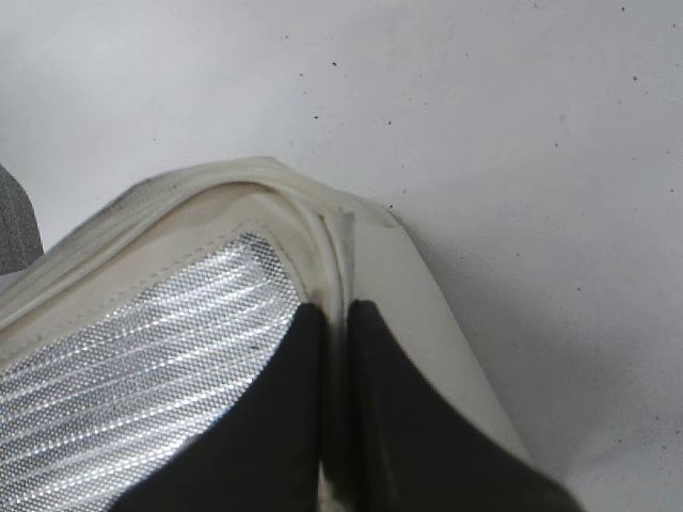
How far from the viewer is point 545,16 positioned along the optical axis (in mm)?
233

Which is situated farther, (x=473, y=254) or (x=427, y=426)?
(x=473, y=254)

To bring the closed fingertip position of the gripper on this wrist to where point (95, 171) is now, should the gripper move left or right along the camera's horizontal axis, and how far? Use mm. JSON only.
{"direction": "left", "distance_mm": 144}

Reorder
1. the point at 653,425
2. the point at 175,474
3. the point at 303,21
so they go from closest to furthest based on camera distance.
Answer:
the point at 175,474 < the point at 653,425 < the point at 303,21

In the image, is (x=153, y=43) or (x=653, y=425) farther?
(x=153, y=43)

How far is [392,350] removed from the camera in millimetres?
94

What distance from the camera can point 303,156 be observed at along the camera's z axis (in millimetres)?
268

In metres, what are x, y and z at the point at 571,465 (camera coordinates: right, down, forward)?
(0.098, 0.099, 0.227)

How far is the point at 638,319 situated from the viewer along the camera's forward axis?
219 millimetres

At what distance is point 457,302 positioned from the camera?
0.247 meters

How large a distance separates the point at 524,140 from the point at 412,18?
0.079 m

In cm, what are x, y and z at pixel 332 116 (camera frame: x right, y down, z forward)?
(-0.6, -6.1, 26.5)

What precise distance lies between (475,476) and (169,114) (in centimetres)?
27.6

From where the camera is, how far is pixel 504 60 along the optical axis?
9.42 inches

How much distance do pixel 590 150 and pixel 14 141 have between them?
32.9 centimetres

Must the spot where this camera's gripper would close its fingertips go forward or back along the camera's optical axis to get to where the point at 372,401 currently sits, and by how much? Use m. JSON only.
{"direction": "back", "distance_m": 0.042}

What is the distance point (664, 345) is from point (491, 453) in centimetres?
18.8

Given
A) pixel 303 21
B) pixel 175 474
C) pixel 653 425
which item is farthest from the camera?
pixel 303 21

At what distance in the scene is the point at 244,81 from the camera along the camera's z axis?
281 mm

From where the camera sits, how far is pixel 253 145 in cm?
27.6

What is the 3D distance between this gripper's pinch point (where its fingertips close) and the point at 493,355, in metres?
0.141

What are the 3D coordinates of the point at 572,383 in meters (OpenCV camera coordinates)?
(0.099, 0.063, 0.228)

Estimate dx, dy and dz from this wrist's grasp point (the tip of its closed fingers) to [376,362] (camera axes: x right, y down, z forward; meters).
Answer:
(0.007, -0.004, -0.031)

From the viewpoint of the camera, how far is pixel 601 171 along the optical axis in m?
0.225

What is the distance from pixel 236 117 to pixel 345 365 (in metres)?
0.206

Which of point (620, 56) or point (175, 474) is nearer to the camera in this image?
point (175, 474)
